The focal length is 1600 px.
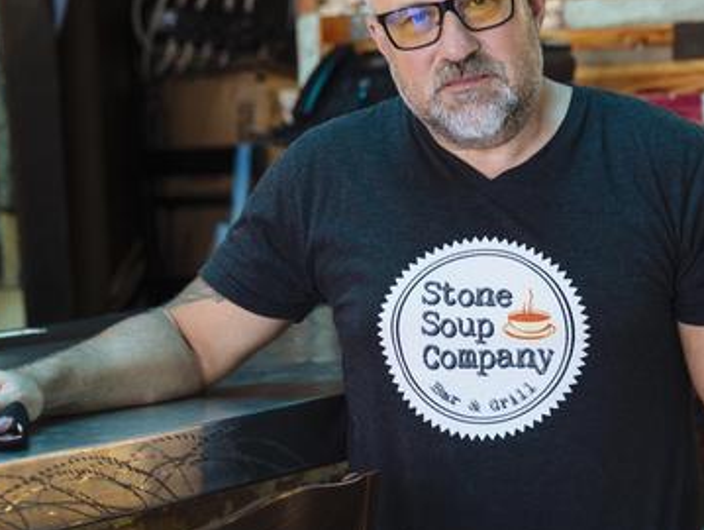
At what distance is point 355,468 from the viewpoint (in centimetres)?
190

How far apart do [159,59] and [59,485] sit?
4949 millimetres

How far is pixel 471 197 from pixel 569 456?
12.4 inches

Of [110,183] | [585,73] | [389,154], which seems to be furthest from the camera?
[110,183]

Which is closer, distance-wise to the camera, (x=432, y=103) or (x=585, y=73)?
(x=432, y=103)

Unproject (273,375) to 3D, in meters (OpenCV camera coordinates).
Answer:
(-0.11, 0.15, 2.17)

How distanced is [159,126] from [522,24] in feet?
15.2

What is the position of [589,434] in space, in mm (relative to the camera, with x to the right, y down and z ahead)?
(263, 188, 1757)

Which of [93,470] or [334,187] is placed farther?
[334,187]

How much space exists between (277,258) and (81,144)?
3.81 metres

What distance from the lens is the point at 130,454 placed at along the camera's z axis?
1.63 meters

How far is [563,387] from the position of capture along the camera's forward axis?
5.76 feet

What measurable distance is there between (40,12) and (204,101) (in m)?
1.34

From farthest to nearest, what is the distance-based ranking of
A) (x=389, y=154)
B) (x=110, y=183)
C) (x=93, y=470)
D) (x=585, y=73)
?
(x=110, y=183) → (x=585, y=73) → (x=389, y=154) → (x=93, y=470)

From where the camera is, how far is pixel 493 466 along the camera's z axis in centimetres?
177

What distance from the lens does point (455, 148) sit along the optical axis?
185cm

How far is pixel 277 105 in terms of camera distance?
6100 millimetres

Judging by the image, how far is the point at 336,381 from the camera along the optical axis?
2.08 m

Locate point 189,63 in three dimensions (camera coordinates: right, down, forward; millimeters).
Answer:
(-644, -798, 6408)

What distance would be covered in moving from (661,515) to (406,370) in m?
0.33

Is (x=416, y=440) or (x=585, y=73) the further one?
(x=585, y=73)

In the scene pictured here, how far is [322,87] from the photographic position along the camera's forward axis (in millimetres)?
3702

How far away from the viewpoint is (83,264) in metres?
5.50
